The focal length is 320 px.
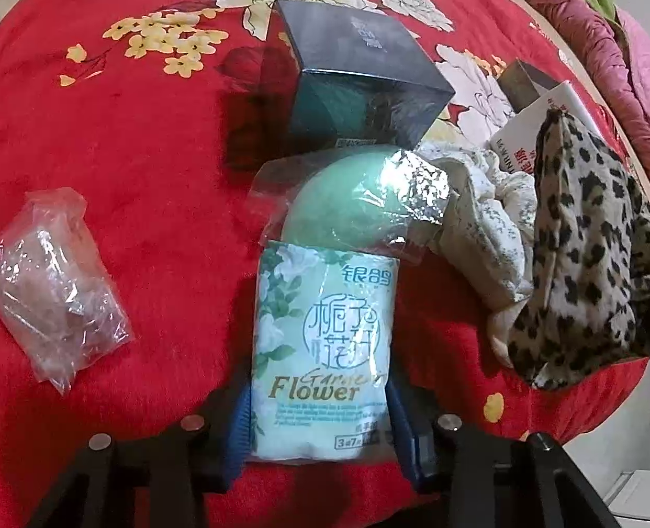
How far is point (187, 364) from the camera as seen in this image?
113 millimetres

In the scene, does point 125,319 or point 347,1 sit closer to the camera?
point 125,319

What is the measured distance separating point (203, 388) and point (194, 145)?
0.112m

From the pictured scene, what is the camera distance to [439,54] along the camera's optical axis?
0.748ft

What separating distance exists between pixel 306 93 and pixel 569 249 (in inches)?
4.01

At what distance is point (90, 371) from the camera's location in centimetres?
9.7

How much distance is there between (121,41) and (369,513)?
31.6 centimetres

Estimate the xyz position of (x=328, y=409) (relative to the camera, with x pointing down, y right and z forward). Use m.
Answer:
(0.044, 0.001, 0.090)

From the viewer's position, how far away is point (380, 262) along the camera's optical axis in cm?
11.1

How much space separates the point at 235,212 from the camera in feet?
0.457

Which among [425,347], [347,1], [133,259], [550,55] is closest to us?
[133,259]

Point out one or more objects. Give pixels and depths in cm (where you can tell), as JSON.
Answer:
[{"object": "white floral scrunchie", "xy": [489, 232], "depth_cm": 11.6}, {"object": "clear plastic bag", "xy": [52, 284]}, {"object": "tissue pack", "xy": [324, 357], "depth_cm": 9.7}, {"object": "red blanket", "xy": [127, 164], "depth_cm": 12.7}, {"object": "dark box", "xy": [358, 85], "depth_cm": 11.2}]

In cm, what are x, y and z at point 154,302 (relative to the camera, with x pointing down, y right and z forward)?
(1.5, -6.9, 11.6)

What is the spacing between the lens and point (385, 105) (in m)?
0.125

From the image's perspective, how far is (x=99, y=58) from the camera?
13.7 cm

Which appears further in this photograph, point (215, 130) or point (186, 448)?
point (215, 130)

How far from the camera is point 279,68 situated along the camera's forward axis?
12.4 centimetres

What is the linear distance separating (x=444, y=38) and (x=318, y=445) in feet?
1.161
